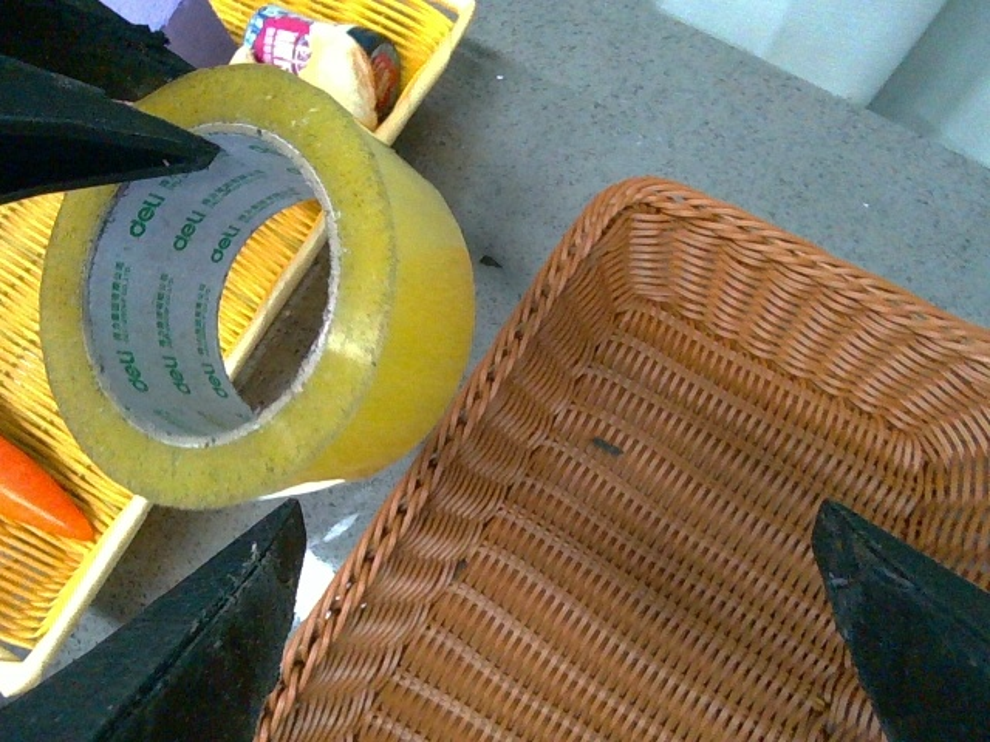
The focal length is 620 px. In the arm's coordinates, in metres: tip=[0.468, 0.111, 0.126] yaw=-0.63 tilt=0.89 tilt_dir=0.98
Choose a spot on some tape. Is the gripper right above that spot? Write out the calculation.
Tape: pixel (342, 387)
Where the gripper would land: (530, 581)
Error right in the picture ≈ -0.042 m
Error up in the picture ≈ 0.031 m
Picture right, in the arm's axes = (cos(yaw), sin(yaw)) = (cos(-0.63), sin(-0.63)) = (0.808, -0.589)
Picture up, in the arm's axes = (-sin(yaw), cos(yaw)) = (0.589, 0.808)
Move = error right * picture right + error up * picture up = -0.042 * (0.808, -0.589) + 0.031 * (0.589, 0.808) = (-0.016, 0.050) m
Target = tip + move = (0.468, 0.111) + (-0.016, 0.050) = (0.452, 0.161) m
Length of the move = sqrt((-0.016)^2 + 0.050^2) = 0.052 m
Lined up (within 0.02 m)? 0.052 >= 0.02, so no
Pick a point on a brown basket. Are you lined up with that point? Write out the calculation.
Brown basket: pixel (585, 568)
Where the gripper would land: (530, 581)
Error right in the picture ≈ 0.026 m
Error up in the picture ≈ 0.007 m
Picture right, in the arm's axes = (cos(yaw), sin(yaw)) = (cos(-0.63), sin(-0.63)) = (0.808, -0.589)
Picture up, in the arm's axes = (-sin(yaw), cos(yaw)) = (0.589, 0.808)
Move = error right * picture right + error up * picture up = 0.026 * (0.808, -0.589) + 0.007 * (0.589, 0.808) = (0.025, -0.010) m
Target = tip + move = (0.468, 0.111) + (0.025, -0.010) = (0.493, 0.101) m
Length of the move = sqrt(0.025^2 + (-0.010)^2) = 0.027 m
Lined up (within 0.02 m)? 0.027 >= 0.02, so no
